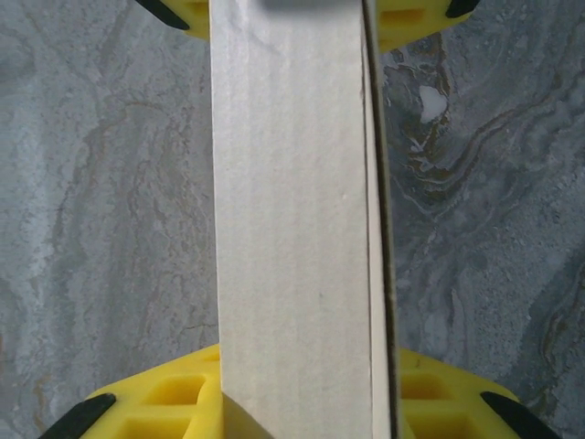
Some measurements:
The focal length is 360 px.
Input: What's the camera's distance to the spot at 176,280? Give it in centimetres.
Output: 17.7 centimeters
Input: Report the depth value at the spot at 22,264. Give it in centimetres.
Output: 16.2 centimeters
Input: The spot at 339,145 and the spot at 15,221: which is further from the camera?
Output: the spot at 15,221
